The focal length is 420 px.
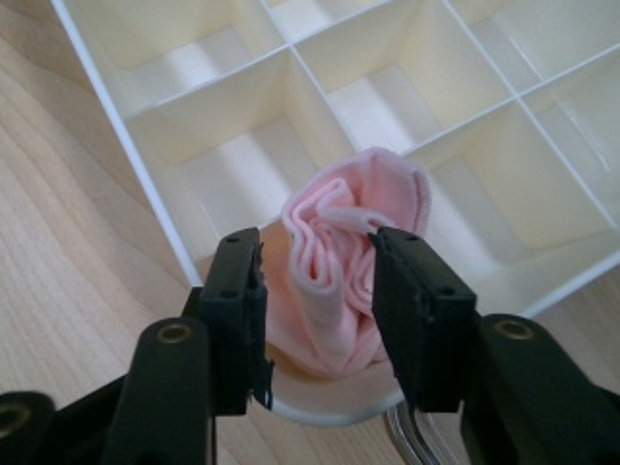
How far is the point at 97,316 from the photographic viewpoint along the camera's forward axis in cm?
17.3

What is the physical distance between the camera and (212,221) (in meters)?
0.18

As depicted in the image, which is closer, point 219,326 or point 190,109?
point 219,326

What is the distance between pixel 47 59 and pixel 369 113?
0.16 m

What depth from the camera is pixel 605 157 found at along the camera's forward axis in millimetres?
202

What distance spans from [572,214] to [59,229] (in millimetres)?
209

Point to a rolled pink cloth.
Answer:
[357, 206]

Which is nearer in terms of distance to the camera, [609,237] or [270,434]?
[609,237]

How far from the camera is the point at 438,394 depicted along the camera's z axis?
73mm

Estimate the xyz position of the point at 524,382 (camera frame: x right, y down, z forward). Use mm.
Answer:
(28, 20, 56)

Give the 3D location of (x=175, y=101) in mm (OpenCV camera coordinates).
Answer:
(-49, -47, 148)

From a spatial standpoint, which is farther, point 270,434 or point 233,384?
point 270,434

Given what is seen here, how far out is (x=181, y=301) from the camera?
177 millimetres

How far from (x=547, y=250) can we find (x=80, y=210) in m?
0.20

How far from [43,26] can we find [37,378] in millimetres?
173

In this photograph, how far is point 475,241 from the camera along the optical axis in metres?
0.19

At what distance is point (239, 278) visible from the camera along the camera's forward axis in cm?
7.4

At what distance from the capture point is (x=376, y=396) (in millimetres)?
96
